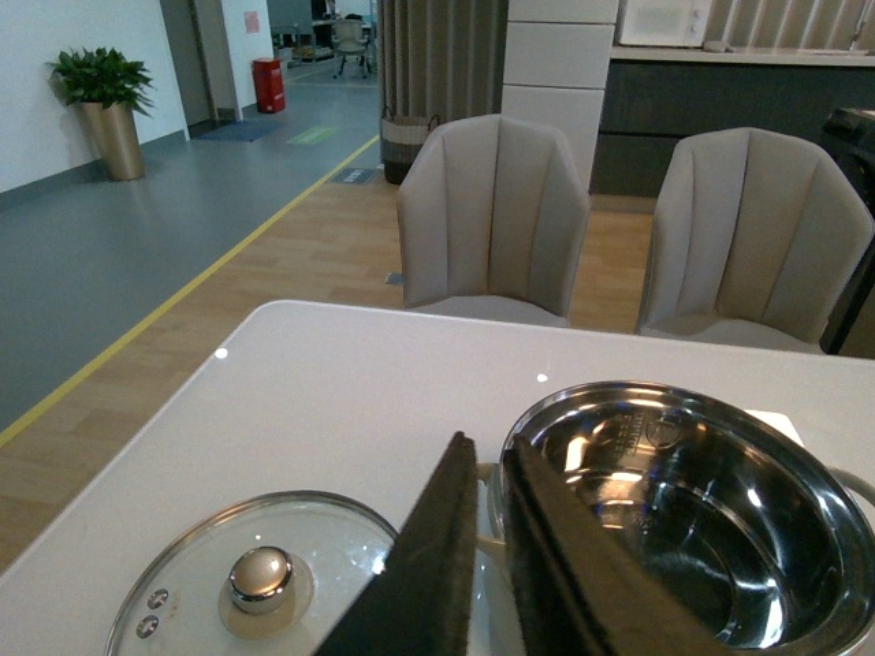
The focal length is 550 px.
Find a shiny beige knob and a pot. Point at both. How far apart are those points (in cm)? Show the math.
Shiny beige knob: pixel (260, 580), depth ≈ 38.5 cm
Pot: pixel (730, 513), depth ≈ 41.9 cm
Gap in the image plane ≈ 35.4 cm
Depth gap = 41.9 − 38.5 = 3.4 cm
Total distance = √(gap in the image plane² + depth gap²) = √(35.4² + 3.4²) = 35.6 cm
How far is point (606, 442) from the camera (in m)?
0.450
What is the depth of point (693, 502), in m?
0.440
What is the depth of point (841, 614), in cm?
30.3
